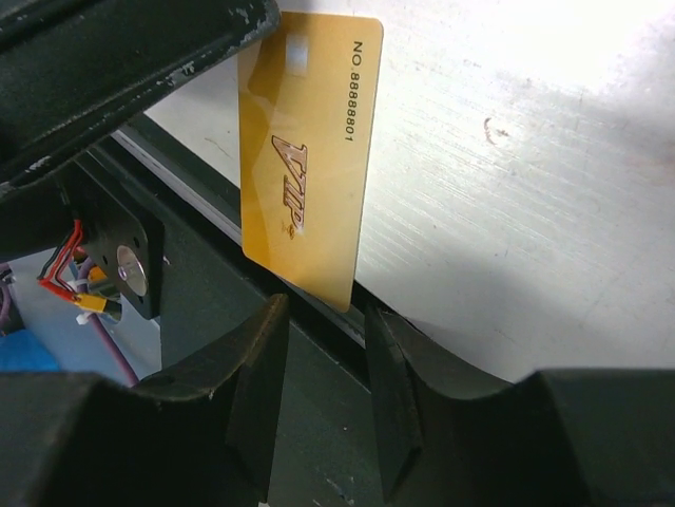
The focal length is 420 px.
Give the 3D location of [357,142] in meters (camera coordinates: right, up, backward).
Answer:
(0.006, 0.030, -0.114)

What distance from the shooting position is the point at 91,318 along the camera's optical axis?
32.6 centimetres

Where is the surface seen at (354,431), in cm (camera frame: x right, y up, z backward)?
(0.7, -6.8, -15.6)

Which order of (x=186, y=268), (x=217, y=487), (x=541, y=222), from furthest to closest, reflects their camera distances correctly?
(x=186, y=268), (x=541, y=222), (x=217, y=487)

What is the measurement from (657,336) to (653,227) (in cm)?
2.3

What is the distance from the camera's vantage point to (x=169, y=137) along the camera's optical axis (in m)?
0.180

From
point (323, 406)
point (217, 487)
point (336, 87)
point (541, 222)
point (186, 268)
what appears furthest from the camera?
point (186, 268)

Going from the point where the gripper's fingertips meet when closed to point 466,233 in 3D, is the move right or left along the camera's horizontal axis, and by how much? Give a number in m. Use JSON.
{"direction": "right", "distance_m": 0.035}

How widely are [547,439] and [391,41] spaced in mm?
92

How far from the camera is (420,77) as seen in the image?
0.096 m

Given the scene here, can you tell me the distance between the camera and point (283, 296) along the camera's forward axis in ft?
0.487

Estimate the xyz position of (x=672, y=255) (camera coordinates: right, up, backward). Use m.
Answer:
(0.062, -0.001, -0.076)

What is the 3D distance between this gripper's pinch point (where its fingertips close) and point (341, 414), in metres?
0.045

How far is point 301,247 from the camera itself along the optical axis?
14.5cm

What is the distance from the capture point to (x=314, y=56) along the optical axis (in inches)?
4.48

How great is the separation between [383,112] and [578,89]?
44 mm

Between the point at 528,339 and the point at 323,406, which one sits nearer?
the point at 528,339

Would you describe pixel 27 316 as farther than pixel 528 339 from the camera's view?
Yes

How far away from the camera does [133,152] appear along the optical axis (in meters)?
0.210

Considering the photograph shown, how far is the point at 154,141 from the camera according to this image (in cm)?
19.0

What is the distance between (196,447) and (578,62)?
9.0 centimetres

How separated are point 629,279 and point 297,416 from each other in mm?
139

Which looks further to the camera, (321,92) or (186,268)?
(186,268)

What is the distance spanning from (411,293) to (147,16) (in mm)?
95

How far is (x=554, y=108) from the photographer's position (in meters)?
0.081

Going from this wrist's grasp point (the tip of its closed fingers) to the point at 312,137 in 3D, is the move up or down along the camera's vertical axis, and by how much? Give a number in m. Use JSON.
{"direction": "up", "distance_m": 0.053}

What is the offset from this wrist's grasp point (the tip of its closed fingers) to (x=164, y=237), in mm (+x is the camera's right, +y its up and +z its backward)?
(-84, 26, -61)
